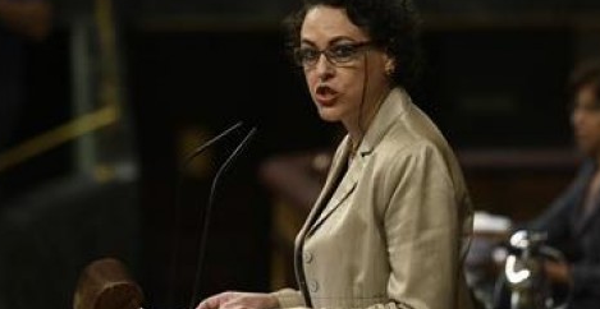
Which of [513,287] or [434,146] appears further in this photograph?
[513,287]

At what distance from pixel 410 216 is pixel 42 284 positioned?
8549 mm

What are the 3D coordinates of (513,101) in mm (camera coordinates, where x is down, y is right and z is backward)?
(-215, 865, -18809)

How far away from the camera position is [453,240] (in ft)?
20.5

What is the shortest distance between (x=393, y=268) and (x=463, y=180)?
220 mm

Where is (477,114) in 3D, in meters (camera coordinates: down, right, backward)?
(-0.16, 0.72, -18.76)

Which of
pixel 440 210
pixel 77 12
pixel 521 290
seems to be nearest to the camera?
pixel 440 210

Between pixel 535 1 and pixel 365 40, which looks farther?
pixel 535 1

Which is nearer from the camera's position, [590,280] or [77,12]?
[590,280]

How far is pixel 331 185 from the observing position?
6613 millimetres

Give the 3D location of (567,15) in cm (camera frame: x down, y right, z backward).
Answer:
(-53, 101, -1757)

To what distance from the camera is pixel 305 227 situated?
6566 mm

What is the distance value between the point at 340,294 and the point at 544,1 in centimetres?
1116

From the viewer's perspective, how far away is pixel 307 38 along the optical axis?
6387 millimetres

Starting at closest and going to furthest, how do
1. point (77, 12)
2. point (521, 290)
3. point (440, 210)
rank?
point (440, 210) < point (521, 290) < point (77, 12)

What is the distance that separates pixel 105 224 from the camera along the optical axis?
50.3 ft

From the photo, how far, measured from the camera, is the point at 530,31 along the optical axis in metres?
18.8

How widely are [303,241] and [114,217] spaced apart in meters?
8.90

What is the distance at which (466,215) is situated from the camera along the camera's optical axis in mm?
6429

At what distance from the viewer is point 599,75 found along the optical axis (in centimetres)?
1180

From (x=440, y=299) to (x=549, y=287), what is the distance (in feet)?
14.7

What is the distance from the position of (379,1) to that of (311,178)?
8392 millimetres

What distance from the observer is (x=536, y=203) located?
50.8ft
